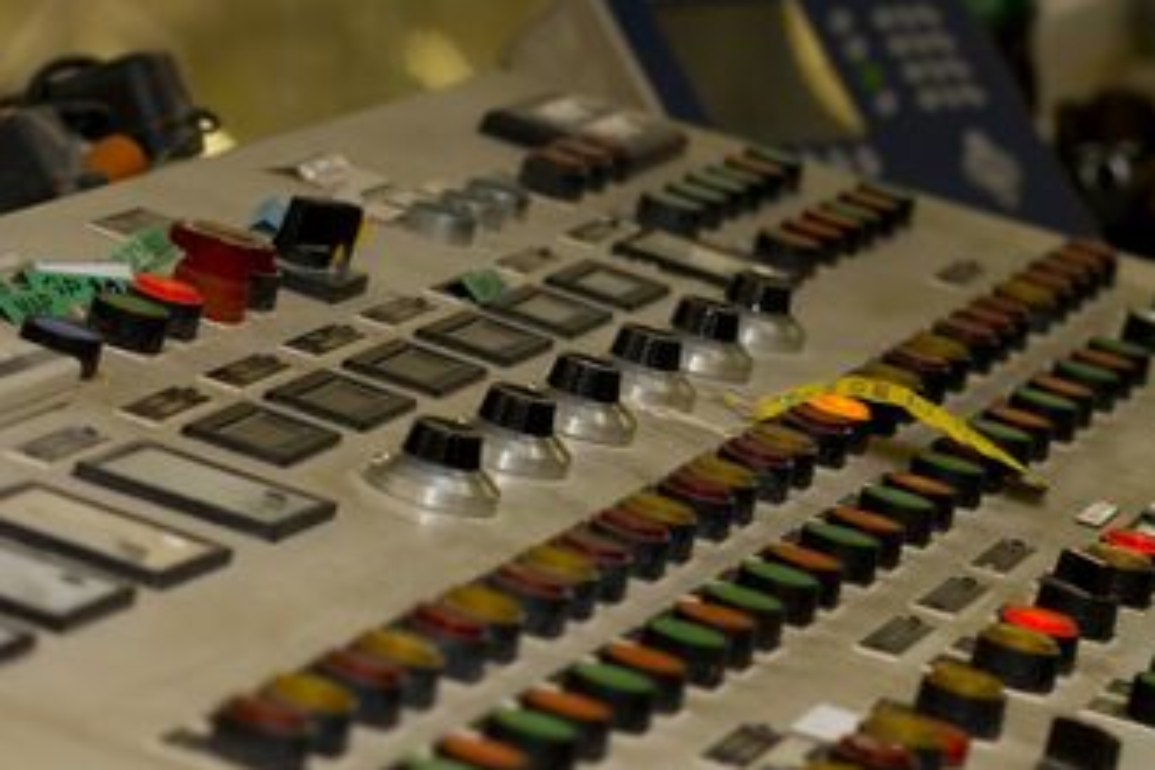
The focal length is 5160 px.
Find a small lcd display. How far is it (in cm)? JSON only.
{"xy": [761, 68], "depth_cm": 305.4}
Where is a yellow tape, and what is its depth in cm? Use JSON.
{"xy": [890, 400], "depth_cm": 232.4}
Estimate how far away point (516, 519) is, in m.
2.120
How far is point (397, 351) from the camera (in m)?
2.247
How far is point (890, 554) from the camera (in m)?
2.190
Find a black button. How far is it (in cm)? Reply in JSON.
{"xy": [260, 435], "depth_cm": 211.8}
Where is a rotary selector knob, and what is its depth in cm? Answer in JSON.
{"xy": [439, 470], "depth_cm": 210.7}
